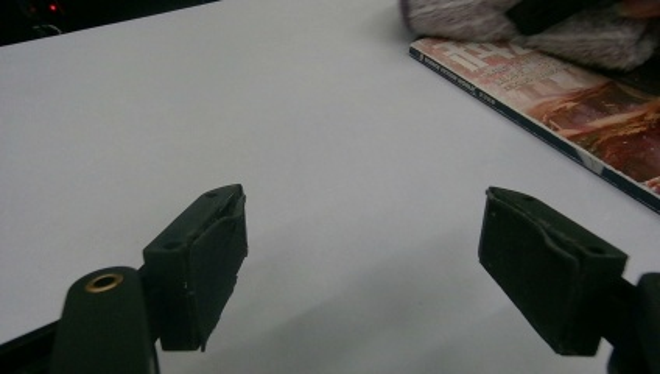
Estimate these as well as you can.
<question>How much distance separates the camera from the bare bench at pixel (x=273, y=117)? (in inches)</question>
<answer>7.9</answer>
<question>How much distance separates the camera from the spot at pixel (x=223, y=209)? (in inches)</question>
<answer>3.3</answer>
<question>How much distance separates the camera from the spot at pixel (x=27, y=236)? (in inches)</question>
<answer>5.9</answer>
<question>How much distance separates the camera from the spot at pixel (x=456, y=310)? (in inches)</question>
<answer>4.6</answer>
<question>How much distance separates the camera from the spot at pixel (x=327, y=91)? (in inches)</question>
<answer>8.6</answer>
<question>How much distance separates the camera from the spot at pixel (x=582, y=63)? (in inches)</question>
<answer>8.2</answer>
